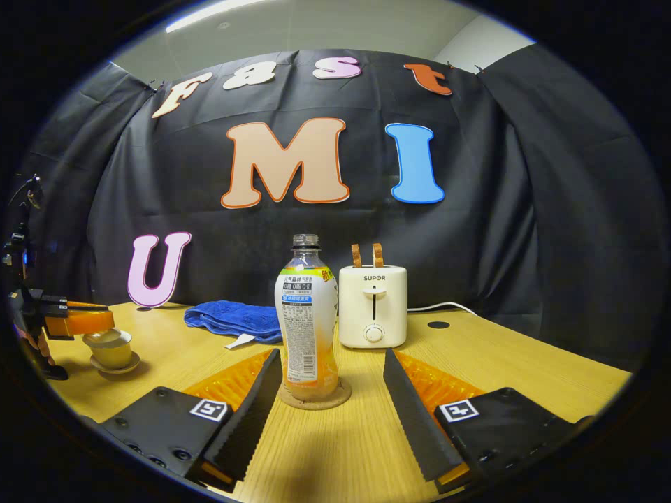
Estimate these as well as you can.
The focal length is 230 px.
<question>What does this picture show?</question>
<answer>A gripper's two open jaws are on either side of a plastic drink bottle on a wooden table, with a toaster, a blue cloth and a cup nearby.</answer>
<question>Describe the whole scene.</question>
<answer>A fisheye view looks across a light wooden table holding a bottle, a cream toaster with bread in it, a folded blue cloth and a cup on a saucer. Black and orange gripper jaws reach in from the bottom, and another gripper is by the cup on the left. Behind the table, large colourful letters are fixed to a black curtain.</answer>
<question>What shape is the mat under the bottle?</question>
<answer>Round and flat</answer>
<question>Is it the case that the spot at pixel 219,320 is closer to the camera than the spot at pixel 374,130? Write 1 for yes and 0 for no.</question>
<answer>1</answer>
